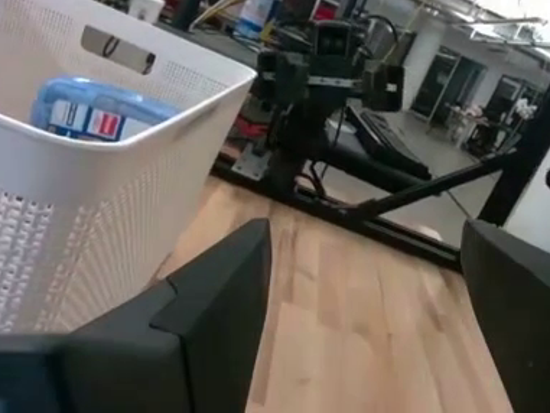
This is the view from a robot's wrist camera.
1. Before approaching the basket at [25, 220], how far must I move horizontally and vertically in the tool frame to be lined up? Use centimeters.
left by 11.7 centimetres; down by 2.1 centimetres
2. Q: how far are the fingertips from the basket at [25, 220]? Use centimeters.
13.0 centimetres
